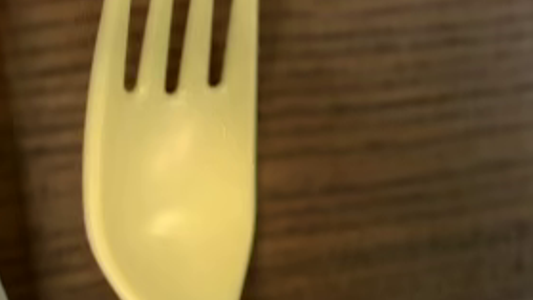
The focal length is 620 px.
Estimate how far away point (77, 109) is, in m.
0.089
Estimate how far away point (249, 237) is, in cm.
9.3
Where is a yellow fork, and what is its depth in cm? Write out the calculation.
Pixel: (169, 150)
Opposite edges: (87, 216), (254, 218)
Apparent size = sqrt((254 - 87)**2 + (218 - 216)**2) = 167 px
Physical size ~ 2.4 cm
Distance from the camera = focal length * physical size / apparent size = 620 * 2.4 / 167 = 8.9 cm
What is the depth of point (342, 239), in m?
0.099
